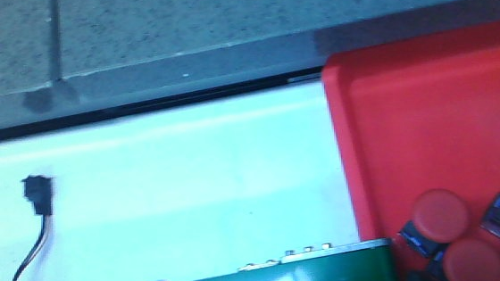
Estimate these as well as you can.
i need the depth for the red button @ x=439, y=211
In inches, please. A rough figure will do.
Answer: 12
Would the red button @ x=439, y=211 make it through a 0.8 inches-wide passage? (Y/N)
Answer: N
